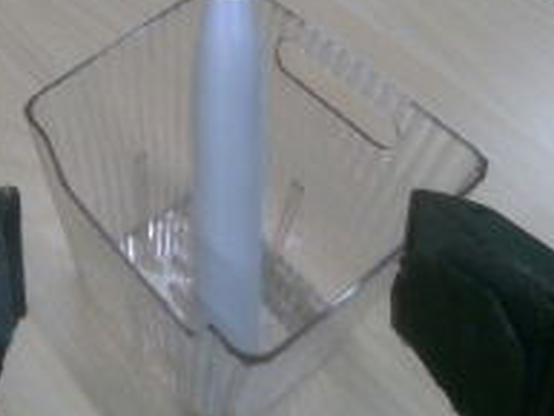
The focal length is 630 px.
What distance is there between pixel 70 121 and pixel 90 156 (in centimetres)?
2.4

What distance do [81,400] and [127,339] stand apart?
1.18 inches

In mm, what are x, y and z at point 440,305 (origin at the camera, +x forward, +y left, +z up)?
(95, -22, -14)

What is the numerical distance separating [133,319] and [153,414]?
0.047 metres

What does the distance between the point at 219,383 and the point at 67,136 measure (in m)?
0.097

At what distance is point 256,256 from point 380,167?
0.166ft

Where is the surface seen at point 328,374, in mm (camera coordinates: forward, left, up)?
(269, -20, -69)

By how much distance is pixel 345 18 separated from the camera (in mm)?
401

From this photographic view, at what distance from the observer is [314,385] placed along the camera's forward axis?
0.869 feet

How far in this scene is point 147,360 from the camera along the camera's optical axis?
0.243 metres

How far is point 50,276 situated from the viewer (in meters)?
0.268

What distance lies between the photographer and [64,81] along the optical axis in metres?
0.190

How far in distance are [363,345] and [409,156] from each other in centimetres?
10.5

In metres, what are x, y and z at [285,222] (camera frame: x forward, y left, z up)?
(0.272, -0.002, -0.006)

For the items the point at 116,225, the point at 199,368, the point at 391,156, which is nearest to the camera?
the point at 199,368

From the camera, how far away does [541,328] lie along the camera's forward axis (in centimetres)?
7.7

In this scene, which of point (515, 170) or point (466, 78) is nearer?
point (515, 170)

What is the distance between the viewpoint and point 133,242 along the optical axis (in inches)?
11.12

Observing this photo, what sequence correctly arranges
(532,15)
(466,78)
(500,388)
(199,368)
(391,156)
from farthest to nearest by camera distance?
(532,15), (466,78), (391,156), (199,368), (500,388)

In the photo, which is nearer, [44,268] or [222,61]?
[222,61]

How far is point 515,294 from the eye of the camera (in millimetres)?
81

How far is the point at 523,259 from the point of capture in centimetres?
8.3

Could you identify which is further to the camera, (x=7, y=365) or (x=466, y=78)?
(x=466, y=78)
